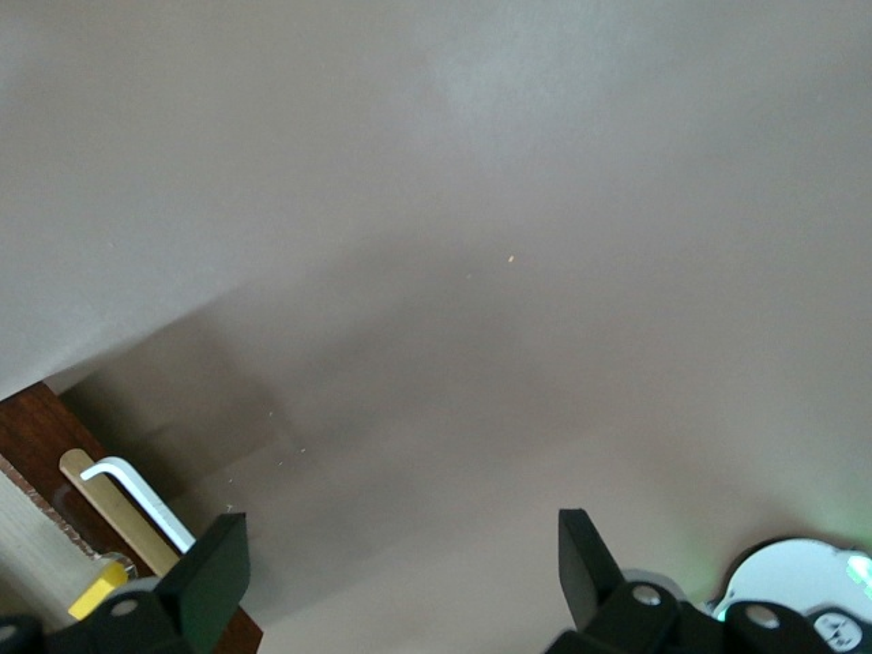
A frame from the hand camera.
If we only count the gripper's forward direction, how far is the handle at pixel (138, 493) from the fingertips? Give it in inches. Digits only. 10.7
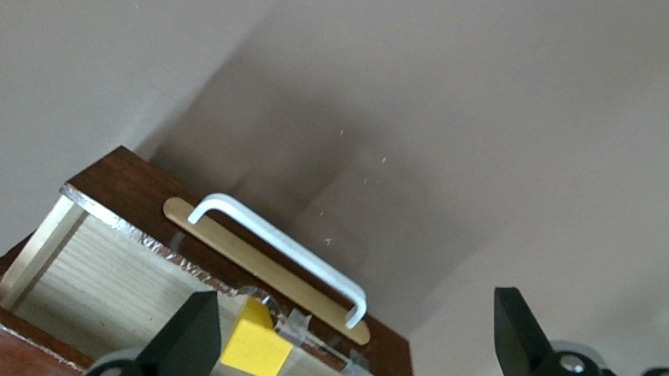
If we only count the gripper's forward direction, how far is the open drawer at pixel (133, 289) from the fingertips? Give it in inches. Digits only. 9.4
